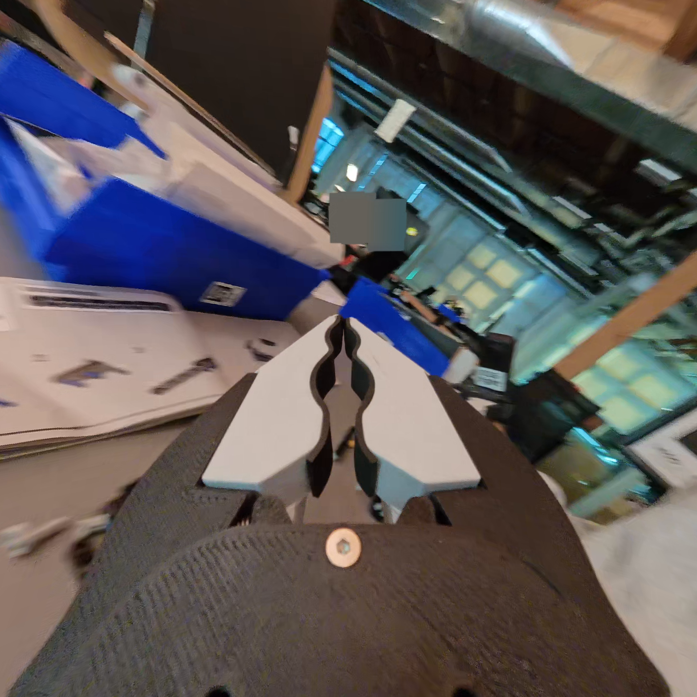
Can you estimate how far the point at (201, 617) is from the point at (410, 40)? [meters] Answer in JSON.
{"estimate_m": 5.758}

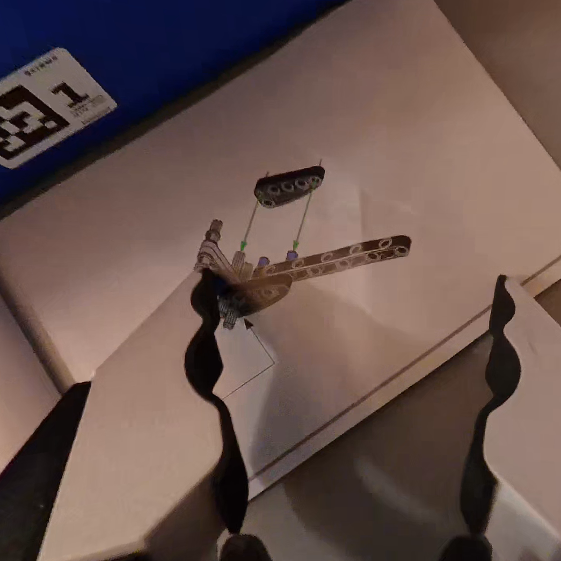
Can you estimate how far the point at (458, 468) is from the point at (548, 457)? [meters] Answer in JSON.
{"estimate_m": 0.080}

